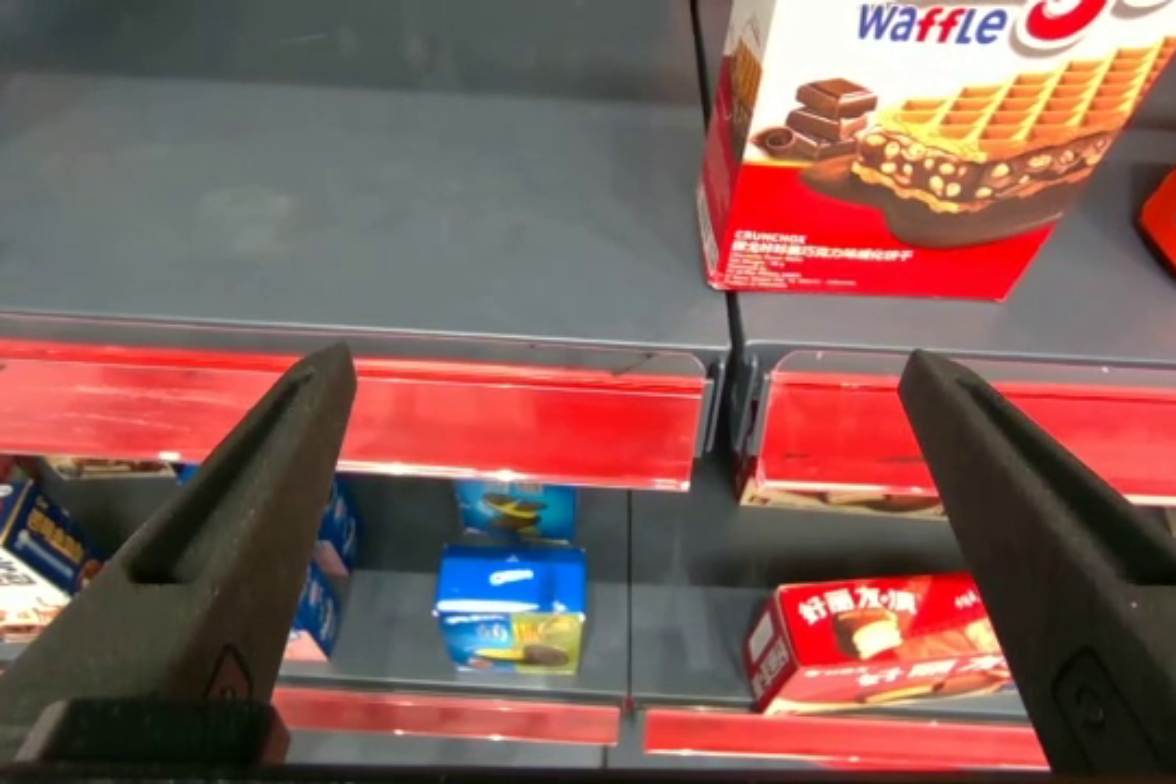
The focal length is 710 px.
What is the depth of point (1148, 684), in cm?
6.9
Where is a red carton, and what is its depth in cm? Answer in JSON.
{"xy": [883, 641], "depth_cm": 46.7}
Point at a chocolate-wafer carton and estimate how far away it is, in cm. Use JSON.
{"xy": [917, 118], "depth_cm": 18.3}
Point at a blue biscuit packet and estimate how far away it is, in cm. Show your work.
Pixel: (510, 591)
Edges: (436, 608), (584, 611)
Span in the image = √((584 - 436)² + (611 - 608)²) = 148 px
Actual span ≈ 9.6 cm
Distance from the camera = focal length × actual span / span in the image = 710 × 9.6 / 148 = 46.1 cm
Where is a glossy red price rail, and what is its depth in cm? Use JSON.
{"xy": [565, 425], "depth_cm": 22.5}
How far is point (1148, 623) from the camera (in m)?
0.072
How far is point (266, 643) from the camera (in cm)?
8.6
